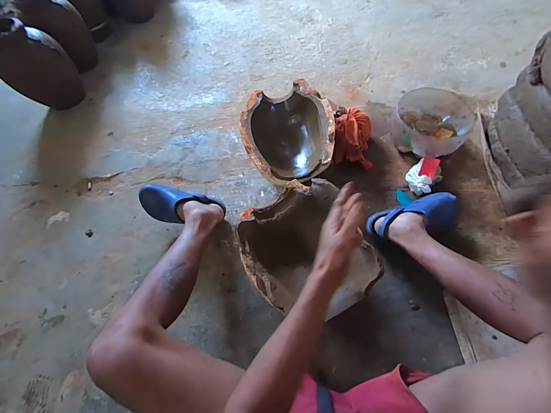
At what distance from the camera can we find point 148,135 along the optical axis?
1.064 metres

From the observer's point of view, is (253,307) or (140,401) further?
(253,307)

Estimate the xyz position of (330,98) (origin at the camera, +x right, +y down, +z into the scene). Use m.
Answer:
(0.225, -0.445, 1.097)

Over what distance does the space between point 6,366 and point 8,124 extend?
3.019ft

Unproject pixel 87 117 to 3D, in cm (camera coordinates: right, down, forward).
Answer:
(-78.2, -37.0, 110.8)

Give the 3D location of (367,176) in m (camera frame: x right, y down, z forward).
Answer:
(0.306, -0.100, 0.887)

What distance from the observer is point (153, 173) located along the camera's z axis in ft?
3.217

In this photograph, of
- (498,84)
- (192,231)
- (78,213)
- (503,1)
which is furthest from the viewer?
(503,1)

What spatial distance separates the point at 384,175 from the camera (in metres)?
0.900

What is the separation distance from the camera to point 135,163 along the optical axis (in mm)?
1010

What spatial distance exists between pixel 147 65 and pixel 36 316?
1120 mm

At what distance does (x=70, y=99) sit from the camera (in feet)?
3.658

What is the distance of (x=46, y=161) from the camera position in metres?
1.000

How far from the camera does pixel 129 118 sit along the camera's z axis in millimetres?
1101

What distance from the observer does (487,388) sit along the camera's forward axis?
0.427 m

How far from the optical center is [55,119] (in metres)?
1.104

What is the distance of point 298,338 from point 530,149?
856 mm

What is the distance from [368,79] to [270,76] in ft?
1.368

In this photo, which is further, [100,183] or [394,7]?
[394,7]

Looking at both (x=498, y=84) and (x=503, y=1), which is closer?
(x=498, y=84)

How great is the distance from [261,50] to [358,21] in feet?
1.710

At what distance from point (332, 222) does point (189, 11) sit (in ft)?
5.254

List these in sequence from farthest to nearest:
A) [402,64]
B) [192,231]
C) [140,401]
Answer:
[402,64] > [192,231] > [140,401]
